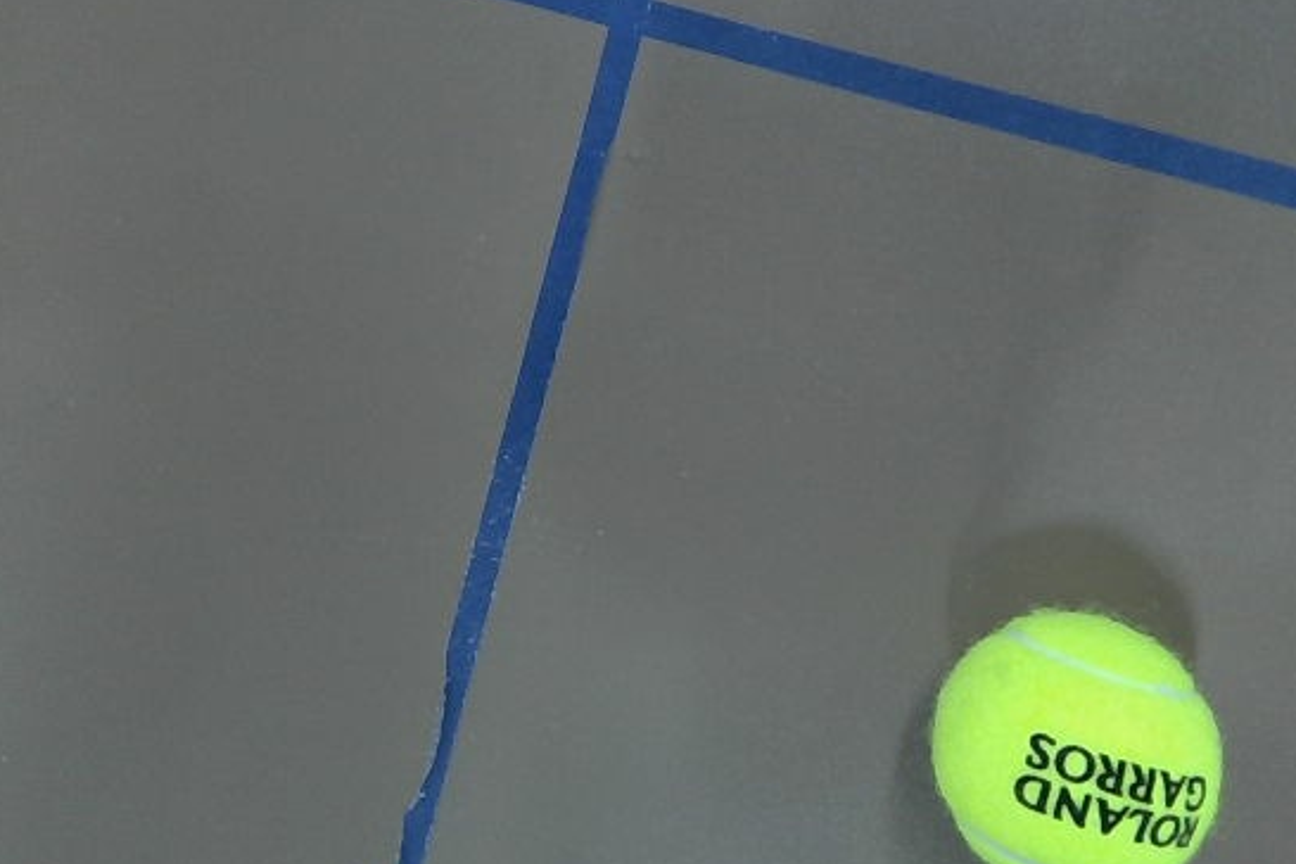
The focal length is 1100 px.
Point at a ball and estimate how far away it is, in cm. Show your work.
Position in the image: (1078, 748)
Edges: (955, 817), (1199, 695)
Apparent size = sqrt((1199 - 955)**2 + (817 - 695)**2) = 273 px
Actual size ~ 6.0 cm
Distance = focal length * actual size / apparent size = 1100 * 6.0 / 273 = 24.2 cm
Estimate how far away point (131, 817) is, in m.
0.32
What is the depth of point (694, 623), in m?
0.29
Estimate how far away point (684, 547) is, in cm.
28.9
